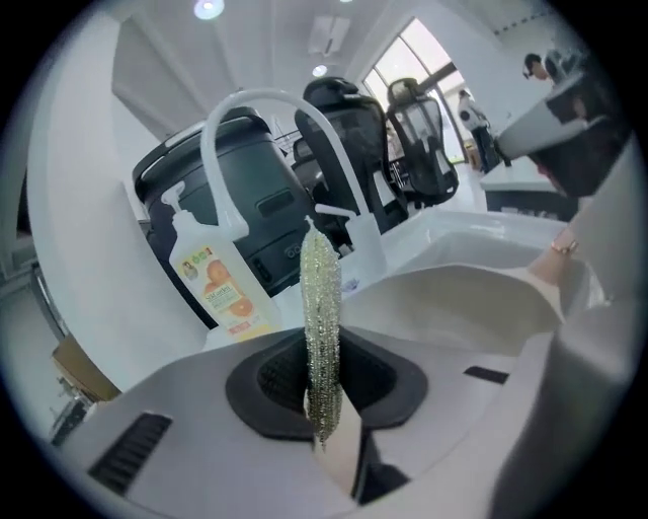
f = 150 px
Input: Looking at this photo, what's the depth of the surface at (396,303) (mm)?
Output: ~248mm
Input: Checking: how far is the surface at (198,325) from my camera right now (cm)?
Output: ~33.3cm
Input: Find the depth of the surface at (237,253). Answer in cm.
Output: ~25.8cm
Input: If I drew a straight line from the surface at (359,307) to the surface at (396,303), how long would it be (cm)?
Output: ~6.6cm
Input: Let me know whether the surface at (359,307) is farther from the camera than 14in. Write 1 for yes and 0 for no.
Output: 0
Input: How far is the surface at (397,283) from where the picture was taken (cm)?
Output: ~25.1cm
